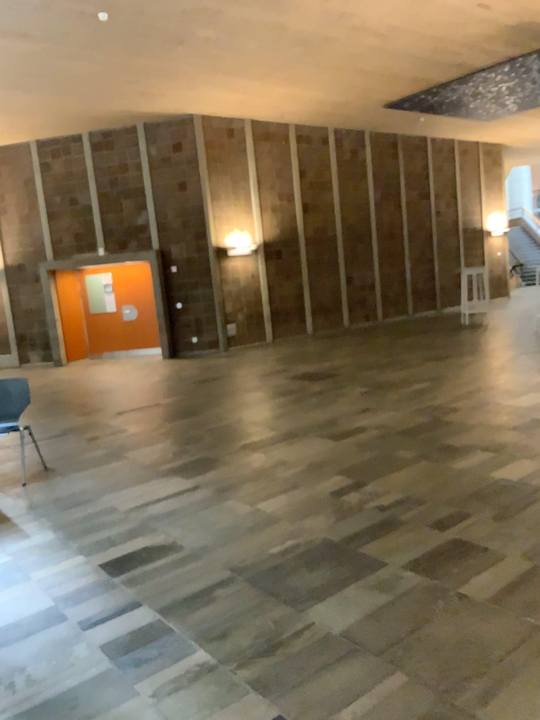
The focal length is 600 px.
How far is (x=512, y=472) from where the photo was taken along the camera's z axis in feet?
13.2

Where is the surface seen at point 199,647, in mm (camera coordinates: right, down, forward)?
(-290, 1175, 2453)

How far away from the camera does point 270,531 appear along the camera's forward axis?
349 cm

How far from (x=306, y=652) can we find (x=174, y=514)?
5.56ft

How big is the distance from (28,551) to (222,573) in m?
1.28

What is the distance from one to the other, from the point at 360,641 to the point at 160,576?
1136 millimetres

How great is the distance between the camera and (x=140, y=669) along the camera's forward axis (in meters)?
2.35

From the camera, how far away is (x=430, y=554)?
3.04 metres

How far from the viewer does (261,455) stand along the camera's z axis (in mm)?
4922

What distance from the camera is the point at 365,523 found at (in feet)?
11.4

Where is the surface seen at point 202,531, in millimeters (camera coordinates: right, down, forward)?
(-406, 1029, 3574)

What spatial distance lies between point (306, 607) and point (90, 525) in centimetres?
173

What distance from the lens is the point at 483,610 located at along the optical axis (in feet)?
8.28

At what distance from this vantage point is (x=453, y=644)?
233 cm

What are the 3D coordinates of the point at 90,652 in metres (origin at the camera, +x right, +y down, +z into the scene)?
(-0.75, 1.21, 2.48)

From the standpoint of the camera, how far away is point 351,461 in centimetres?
459
